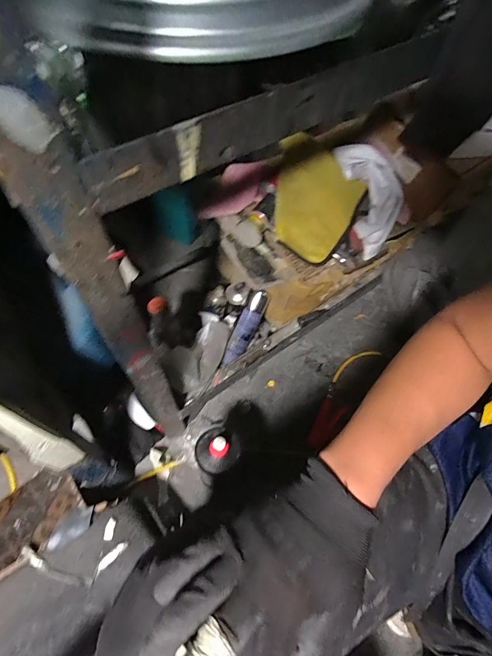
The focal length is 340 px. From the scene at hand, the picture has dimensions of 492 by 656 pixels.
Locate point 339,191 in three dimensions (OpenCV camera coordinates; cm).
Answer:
(17.1, -23.5, 64.5)

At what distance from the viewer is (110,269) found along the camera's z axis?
13.16 inches

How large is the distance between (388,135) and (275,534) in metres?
0.753

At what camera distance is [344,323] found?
1.014 m

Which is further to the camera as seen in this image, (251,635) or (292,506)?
(292,506)

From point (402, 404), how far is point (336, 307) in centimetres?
59.5

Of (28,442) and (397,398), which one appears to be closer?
(397,398)

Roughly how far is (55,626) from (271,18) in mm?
793

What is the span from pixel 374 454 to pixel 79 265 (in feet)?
0.985

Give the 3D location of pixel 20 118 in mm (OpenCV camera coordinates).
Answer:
(-131, -118, 218)

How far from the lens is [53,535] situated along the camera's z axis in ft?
1.580

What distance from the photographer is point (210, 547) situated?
233 mm

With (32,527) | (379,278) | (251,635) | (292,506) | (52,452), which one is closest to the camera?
(251,635)

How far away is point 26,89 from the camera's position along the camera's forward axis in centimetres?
21.1

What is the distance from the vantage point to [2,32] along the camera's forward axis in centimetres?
19.2

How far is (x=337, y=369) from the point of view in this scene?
925mm

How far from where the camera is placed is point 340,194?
2.119ft

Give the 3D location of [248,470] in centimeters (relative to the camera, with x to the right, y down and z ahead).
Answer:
(0.9, 32.0, 70.3)

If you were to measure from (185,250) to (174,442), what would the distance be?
62.8cm

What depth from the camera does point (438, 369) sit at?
31.1 cm

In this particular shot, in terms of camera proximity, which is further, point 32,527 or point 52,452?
point 32,527

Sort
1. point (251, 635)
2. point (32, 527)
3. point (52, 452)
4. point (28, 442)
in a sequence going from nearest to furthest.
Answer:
point (251, 635)
point (28, 442)
point (52, 452)
point (32, 527)

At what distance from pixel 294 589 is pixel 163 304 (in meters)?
0.586
